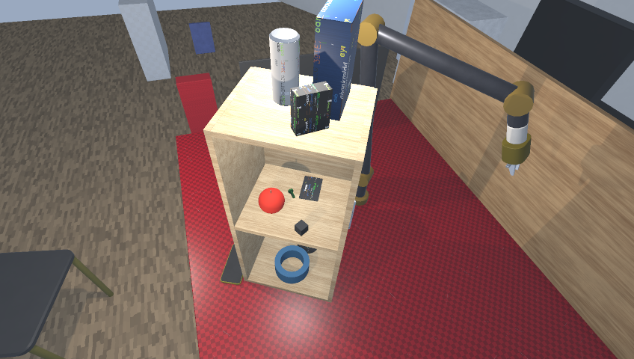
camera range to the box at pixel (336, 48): 50.8 centimetres
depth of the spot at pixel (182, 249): 199.7 centimetres
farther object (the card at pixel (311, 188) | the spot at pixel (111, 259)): The spot at pixel (111, 259)
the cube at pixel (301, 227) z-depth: 78.0 centimetres
